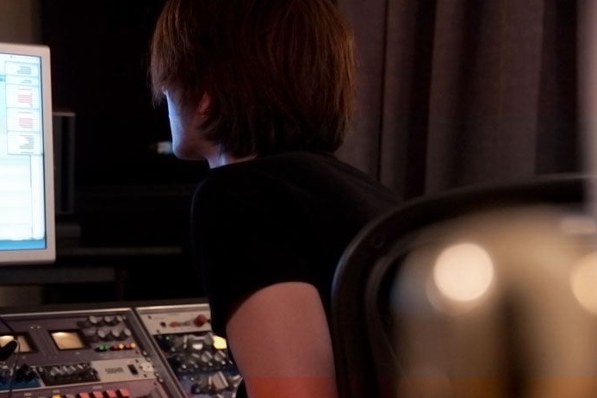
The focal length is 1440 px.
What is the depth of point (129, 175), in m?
3.790
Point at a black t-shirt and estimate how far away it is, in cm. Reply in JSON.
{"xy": [277, 224], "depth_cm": 216.6}
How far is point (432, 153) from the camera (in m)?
3.646
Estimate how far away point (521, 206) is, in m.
1.769
